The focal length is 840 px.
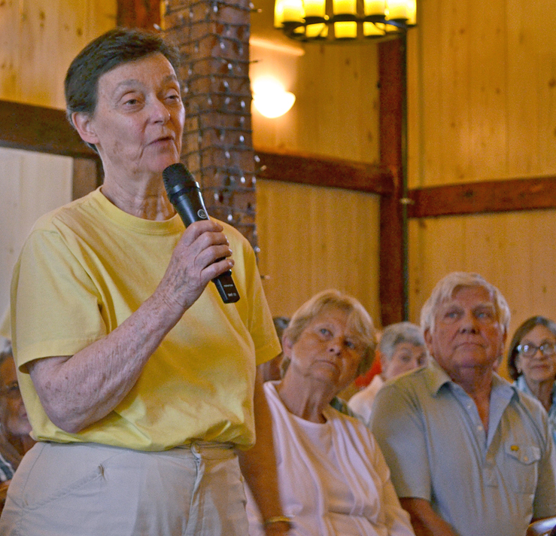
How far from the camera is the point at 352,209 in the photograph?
7105 millimetres

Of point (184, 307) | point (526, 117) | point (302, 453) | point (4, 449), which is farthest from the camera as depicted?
point (526, 117)

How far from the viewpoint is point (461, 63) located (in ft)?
23.5

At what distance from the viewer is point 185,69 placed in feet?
9.92

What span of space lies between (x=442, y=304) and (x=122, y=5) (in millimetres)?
3424

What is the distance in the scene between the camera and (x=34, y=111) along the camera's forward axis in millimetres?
4838

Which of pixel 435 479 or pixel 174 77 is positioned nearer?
pixel 174 77

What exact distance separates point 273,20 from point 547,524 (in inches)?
210

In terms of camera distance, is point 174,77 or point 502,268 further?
point 502,268

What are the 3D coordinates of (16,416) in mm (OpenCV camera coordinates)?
(-880, 500, 2822)

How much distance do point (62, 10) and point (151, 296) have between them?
438 cm

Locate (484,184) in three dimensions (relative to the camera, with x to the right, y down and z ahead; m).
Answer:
(1.72, -0.70, 6.93)

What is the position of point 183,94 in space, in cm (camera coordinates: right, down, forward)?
(-34, -63, 304)

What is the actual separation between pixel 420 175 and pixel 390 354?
3250 mm

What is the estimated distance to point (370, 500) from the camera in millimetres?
2257

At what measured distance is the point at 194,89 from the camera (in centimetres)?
301

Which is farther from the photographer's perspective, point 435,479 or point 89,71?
point 435,479

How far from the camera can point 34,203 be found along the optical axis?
5.95 meters

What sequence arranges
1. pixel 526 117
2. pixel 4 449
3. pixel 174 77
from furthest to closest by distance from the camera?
pixel 526 117 → pixel 4 449 → pixel 174 77

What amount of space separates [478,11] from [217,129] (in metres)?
4.85

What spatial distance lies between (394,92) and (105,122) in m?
6.30

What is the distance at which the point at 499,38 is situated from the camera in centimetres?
697

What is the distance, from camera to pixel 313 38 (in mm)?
5676
